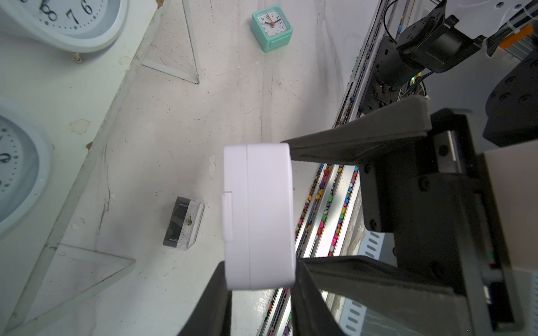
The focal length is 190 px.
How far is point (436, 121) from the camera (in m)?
0.103
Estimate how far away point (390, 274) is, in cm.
10.0
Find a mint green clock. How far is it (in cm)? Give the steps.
Pixel: (271, 28)
Endpoints: (255, 36), (287, 19)
Apparent size = √((287 - 255)² + (36 - 19)²) = 36 px
Real size ≈ 7.0 cm
Depth = focal length · real size / apparent size = 190 · 7.0 / 36 = 36.9 cm
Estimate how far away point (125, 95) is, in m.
0.153
